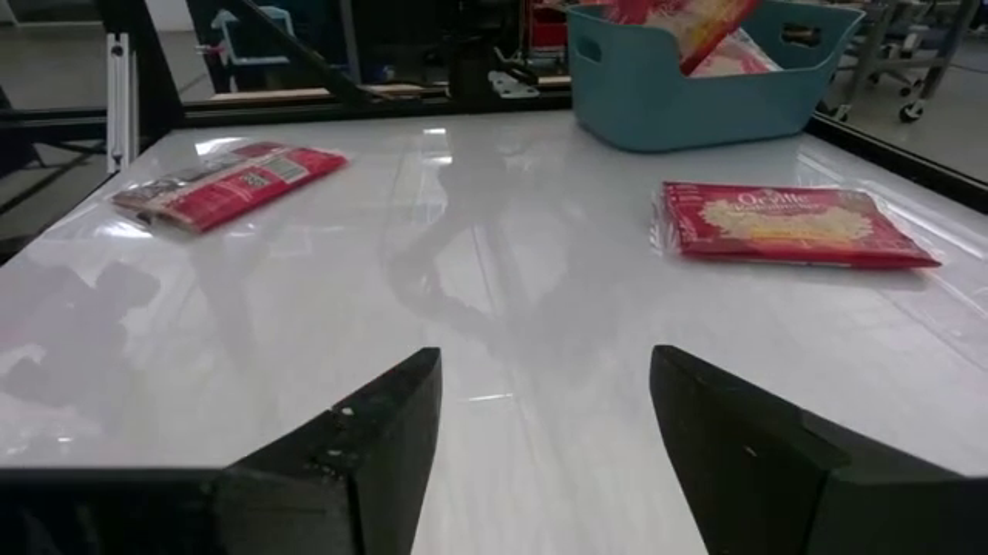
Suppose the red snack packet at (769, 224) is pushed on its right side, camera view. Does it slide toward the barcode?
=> yes
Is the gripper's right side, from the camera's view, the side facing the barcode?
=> no
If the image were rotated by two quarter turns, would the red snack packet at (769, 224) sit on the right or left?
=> left
